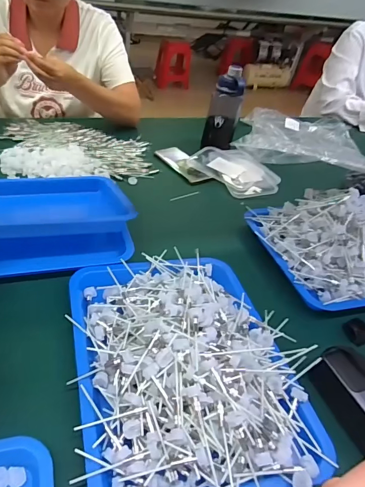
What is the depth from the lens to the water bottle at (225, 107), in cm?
91.7
